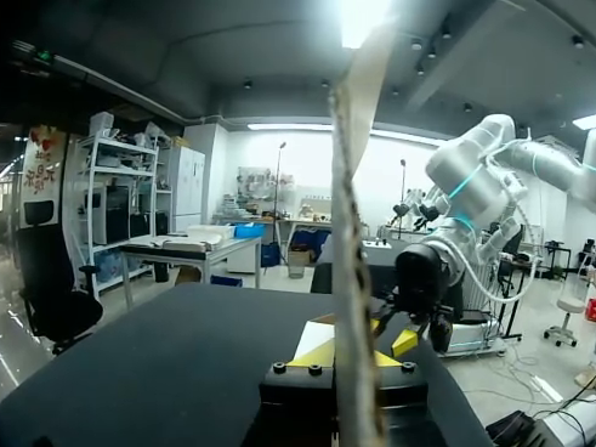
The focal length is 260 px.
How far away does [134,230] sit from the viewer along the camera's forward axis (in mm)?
2841

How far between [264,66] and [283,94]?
792 mm

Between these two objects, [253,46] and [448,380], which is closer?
[448,380]

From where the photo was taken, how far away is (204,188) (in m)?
4.439

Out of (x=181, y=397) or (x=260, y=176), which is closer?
(x=181, y=397)

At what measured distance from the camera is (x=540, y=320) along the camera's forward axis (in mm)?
1695

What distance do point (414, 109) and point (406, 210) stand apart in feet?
9.714

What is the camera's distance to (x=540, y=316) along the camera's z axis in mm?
1782

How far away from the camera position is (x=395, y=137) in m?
4.554

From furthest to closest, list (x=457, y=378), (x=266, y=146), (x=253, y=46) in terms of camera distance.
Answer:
1. (x=266, y=146)
2. (x=253, y=46)
3. (x=457, y=378)

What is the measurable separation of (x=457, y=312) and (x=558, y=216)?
4723mm

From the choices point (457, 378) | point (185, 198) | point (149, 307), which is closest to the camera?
point (149, 307)

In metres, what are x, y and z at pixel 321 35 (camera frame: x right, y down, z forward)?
(0.174, -2.582, 2.804)

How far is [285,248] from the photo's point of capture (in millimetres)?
4408

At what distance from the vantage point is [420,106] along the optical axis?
3.723 m

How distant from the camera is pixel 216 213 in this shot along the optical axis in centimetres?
472.2

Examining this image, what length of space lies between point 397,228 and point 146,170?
12.787ft

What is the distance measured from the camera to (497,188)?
1.213 ft

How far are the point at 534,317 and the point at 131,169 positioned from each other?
507.6 cm

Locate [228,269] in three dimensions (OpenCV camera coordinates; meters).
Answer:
(-1.057, 0.659, 3.725)

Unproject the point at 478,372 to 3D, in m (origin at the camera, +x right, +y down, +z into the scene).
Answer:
(1.169, 0.978, 1.161)

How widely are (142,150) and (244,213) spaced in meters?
2.284
